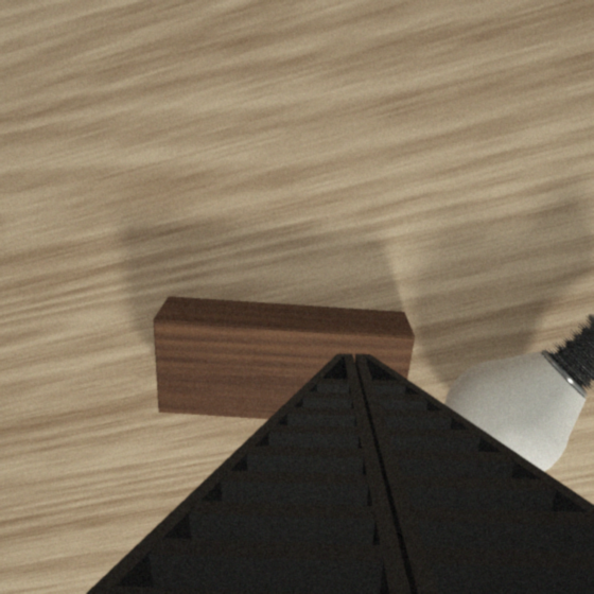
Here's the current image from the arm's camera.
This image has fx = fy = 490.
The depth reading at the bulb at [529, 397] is 20 cm.
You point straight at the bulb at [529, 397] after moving 8 cm right and 5 cm down.
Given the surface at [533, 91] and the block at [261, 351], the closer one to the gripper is the block at [261, 351].
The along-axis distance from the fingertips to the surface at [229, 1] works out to 11 cm.
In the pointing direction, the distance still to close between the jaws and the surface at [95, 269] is 11 cm.
